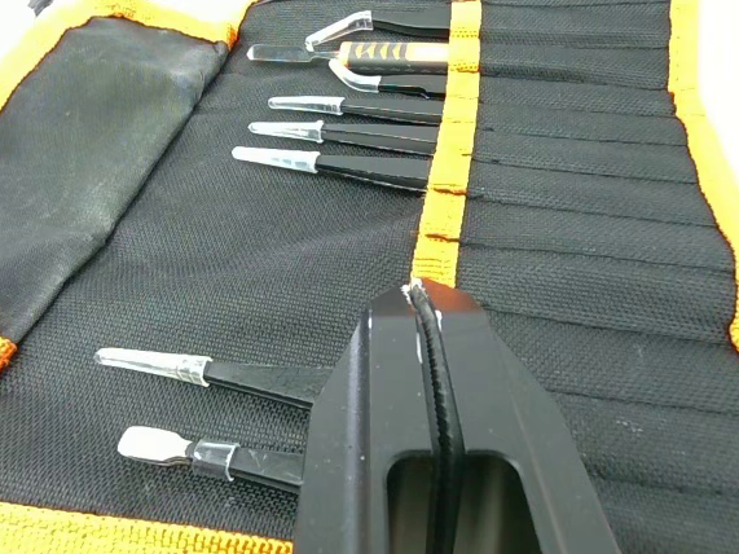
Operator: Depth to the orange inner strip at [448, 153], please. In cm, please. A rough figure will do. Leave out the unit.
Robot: 14
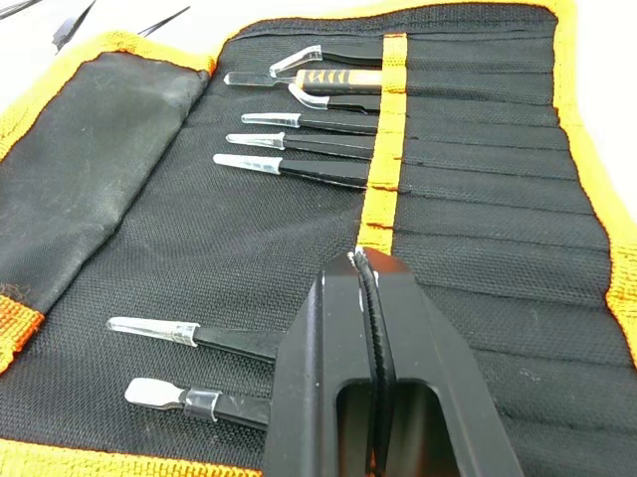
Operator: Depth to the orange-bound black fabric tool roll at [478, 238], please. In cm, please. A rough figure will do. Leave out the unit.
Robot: 11
